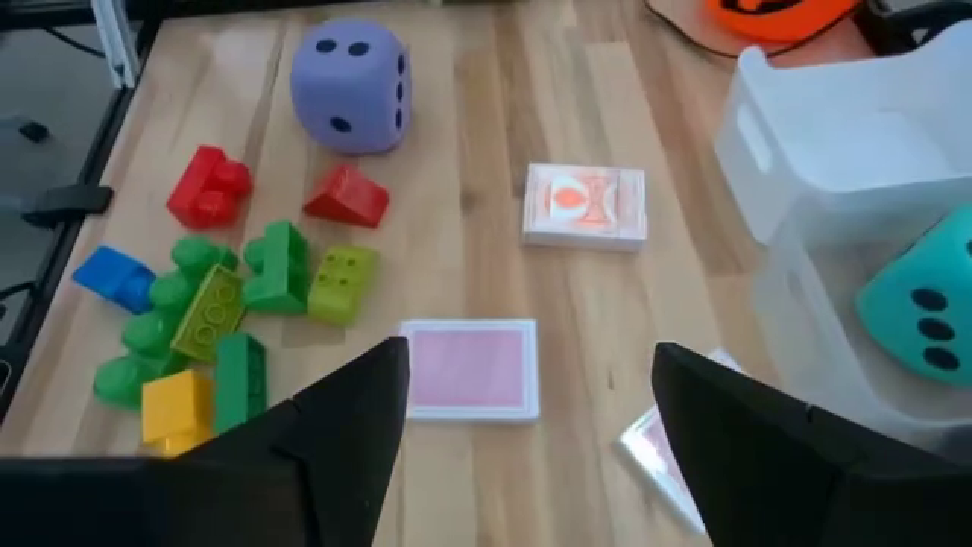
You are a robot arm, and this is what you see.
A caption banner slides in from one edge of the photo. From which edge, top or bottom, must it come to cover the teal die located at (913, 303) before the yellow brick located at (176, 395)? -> Top.
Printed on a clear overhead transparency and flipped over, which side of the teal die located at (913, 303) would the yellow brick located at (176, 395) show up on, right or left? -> Right.
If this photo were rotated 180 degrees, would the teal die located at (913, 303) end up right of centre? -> No.
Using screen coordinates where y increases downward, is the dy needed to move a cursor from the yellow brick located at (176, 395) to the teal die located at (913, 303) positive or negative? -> Negative.
